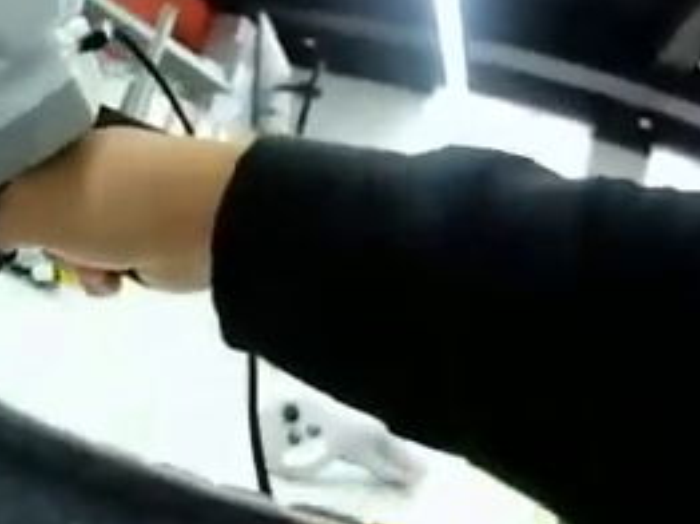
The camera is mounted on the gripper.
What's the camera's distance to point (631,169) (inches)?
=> 197.7 inches.
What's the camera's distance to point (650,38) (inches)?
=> 133.6 inches.
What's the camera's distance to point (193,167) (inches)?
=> 7.7 inches.
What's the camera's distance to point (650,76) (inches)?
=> 154.7 inches.
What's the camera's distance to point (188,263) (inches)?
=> 8.0 inches.
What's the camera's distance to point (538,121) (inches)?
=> 205.8 inches.
